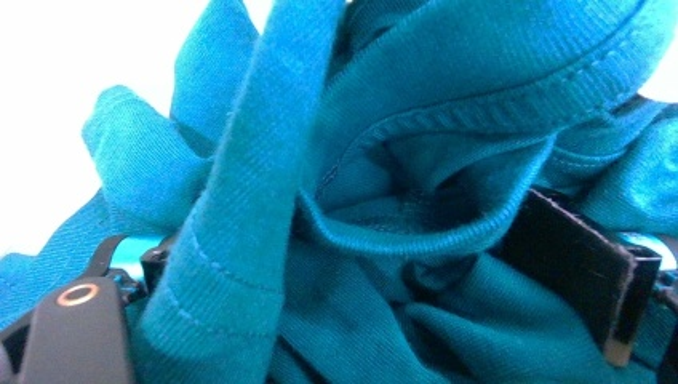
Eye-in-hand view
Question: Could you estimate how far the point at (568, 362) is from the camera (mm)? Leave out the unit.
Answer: 74

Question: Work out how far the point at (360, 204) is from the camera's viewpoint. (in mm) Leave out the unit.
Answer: 84

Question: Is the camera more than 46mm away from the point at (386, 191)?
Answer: Yes

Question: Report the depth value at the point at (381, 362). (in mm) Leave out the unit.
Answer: 72

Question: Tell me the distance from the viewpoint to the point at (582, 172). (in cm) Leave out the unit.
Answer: 8.8

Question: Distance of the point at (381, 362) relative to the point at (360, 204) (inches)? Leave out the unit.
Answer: 1.4

